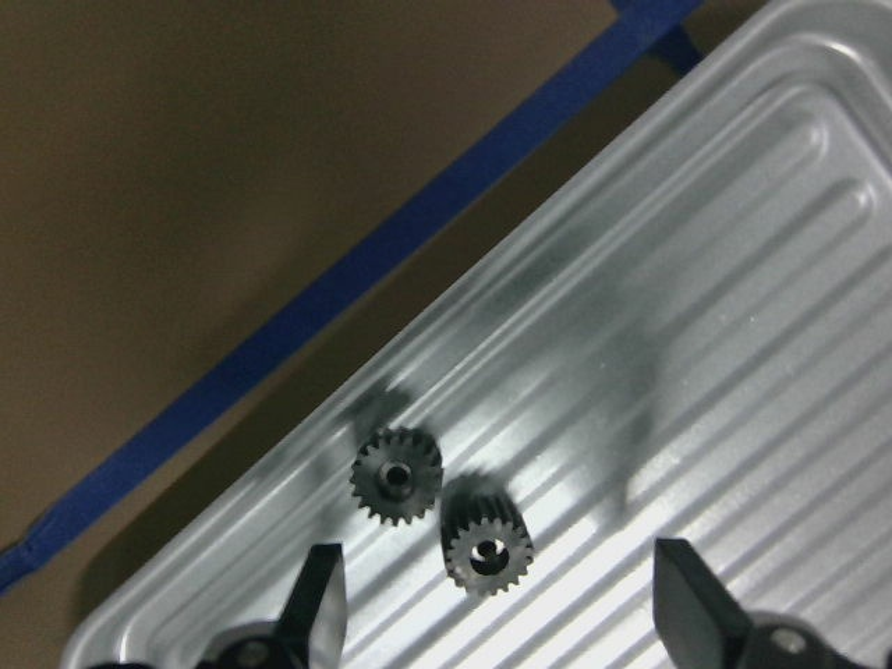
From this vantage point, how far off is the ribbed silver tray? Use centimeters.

15.9cm.

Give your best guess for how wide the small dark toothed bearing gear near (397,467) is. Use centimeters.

2.1cm.

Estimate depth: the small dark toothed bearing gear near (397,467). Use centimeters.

15.2cm.

